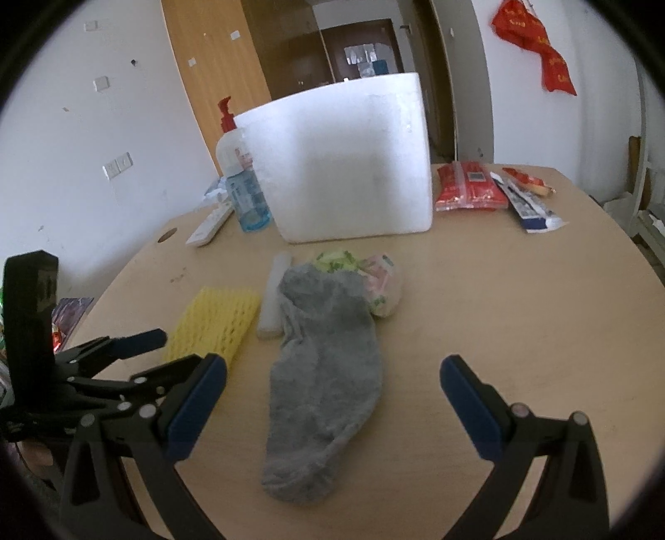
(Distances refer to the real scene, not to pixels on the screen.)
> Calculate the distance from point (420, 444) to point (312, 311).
approx. 0.119m
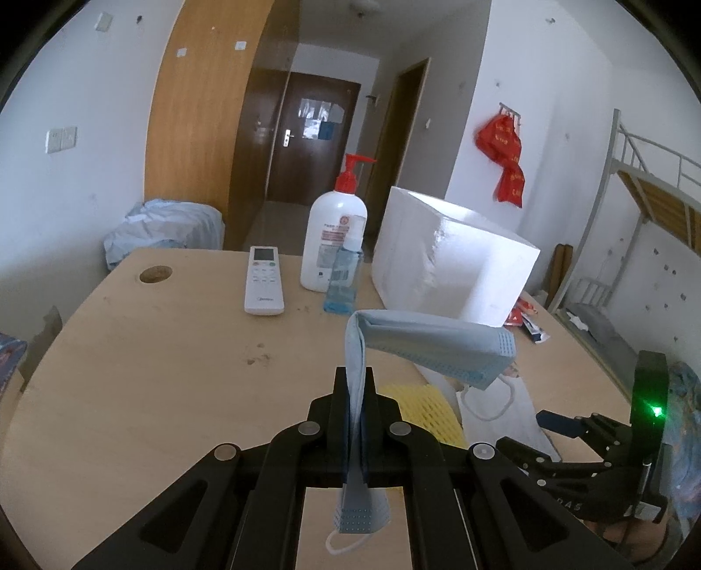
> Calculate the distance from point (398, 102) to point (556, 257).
approx. 2.197m
